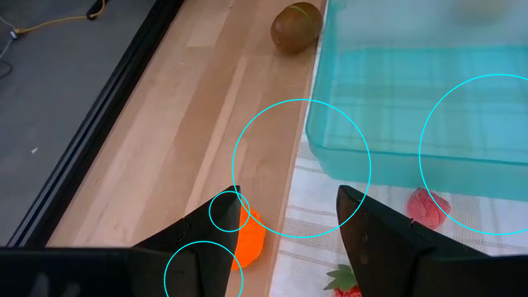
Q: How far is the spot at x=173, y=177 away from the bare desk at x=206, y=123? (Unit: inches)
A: about 2.8 inches
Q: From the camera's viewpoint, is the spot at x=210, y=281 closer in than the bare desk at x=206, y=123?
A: yes
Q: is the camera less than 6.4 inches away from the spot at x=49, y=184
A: no
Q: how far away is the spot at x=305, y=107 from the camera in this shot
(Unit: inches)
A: about 11.3 inches
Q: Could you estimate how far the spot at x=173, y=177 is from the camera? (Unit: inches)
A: about 11.1 inches
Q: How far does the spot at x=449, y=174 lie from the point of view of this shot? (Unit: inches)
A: about 7.0 inches
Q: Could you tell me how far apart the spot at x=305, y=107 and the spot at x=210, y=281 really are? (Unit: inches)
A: about 9.5 inches
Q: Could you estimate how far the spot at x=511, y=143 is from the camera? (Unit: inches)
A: about 8.7 inches
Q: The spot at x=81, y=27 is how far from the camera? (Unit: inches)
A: about 93.7 inches
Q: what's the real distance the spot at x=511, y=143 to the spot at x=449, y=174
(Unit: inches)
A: about 3.7 inches
